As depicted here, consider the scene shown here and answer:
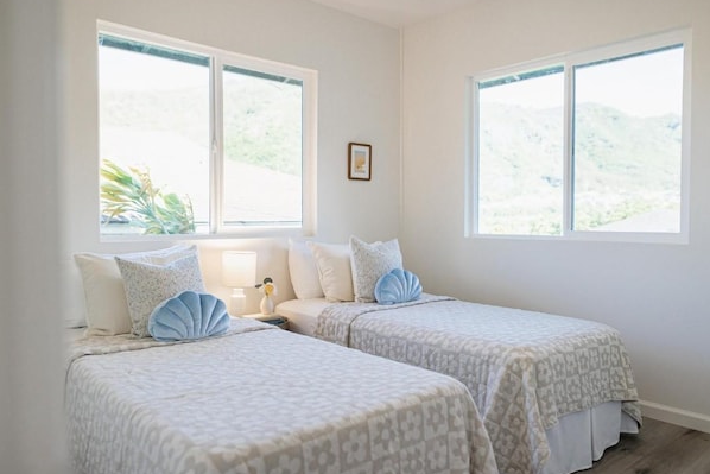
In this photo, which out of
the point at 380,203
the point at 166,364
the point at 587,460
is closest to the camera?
the point at 166,364

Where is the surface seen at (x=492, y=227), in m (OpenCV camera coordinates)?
(1.07, -0.07, 4.10)

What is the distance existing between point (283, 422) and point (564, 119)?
2958 millimetres

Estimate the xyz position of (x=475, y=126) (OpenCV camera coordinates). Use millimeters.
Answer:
(952, -872, 4169)

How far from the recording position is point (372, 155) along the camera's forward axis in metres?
4.39

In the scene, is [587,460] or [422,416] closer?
[422,416]

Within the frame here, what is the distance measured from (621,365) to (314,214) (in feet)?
7.61

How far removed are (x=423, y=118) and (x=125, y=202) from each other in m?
2.45

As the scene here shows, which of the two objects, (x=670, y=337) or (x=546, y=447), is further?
(x=670, y=337)

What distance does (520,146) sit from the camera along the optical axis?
12.9 ft

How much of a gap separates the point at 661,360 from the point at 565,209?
1102mm

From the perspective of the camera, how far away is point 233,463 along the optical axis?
52.5 inches

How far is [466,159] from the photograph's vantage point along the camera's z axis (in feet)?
13.6

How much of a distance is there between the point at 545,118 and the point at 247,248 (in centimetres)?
230

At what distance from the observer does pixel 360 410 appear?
1639 millimetres

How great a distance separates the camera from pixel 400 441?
5.50 feet

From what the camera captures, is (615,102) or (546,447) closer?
(546,447)

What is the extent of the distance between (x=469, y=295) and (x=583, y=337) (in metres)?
1.54

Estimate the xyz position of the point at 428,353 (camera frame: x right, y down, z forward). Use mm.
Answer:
(367, 585, 2654)

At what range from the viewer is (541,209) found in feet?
12.4

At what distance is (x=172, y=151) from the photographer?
341 cm

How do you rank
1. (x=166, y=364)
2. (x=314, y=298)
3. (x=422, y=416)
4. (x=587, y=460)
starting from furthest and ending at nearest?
(x=314, y=298)
(x=587, y=460)
(x=166, y=364)
(x=422, y=416)

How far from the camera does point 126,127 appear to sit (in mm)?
3200
